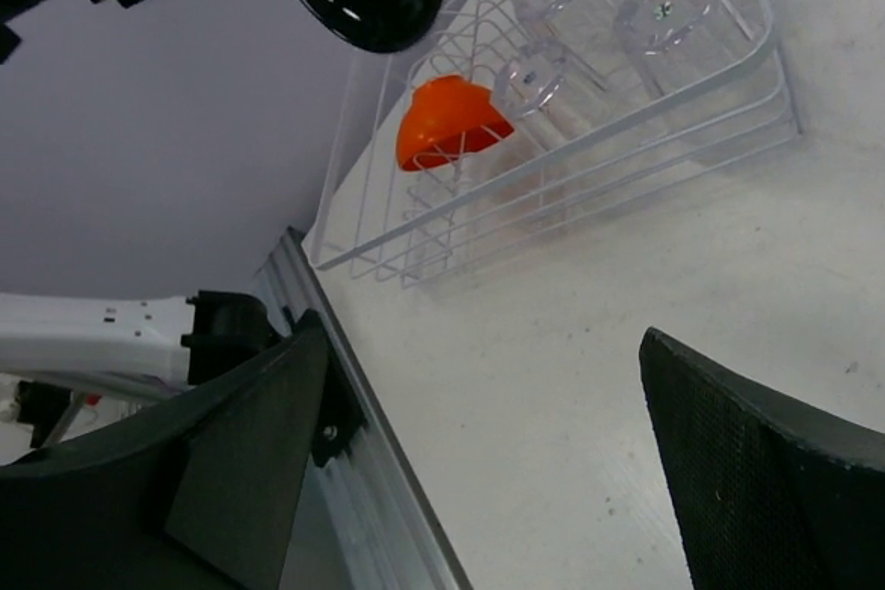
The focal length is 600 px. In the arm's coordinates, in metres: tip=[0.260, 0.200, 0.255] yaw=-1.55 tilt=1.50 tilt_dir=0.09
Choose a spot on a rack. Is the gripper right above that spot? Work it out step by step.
Rack: pixel (467, 198)
Spot straight below the gripper: (804, 482)
Error right in the image ≈ -0.133 m
Error up in the image ≈ 0.188 m
Image right, in the arm's axes = (cos(yaw), sin(yaw)) = (cos(-1.55), sin(-1.55)) = (0.021, -1.000)
Image up, in the arm's axes = (-sin(yaw), cos(yaw)) = (1.000, 0.021)
Move = error right * image right + error up * image up = -0.133 * (0.021, -1.000) + 0.188 * (1.000, 0.021) = (0.185, 0.137) m
Target = tip + move = (0.260, 0.200) + (0.185, 0.137) = (0.445, 0.337) m
Length of the move = sqrt(0.185^2 + 0.137^2) = 0.230 m
Lined up (within 0.02 m)? 0.230 >= 0.02, so no
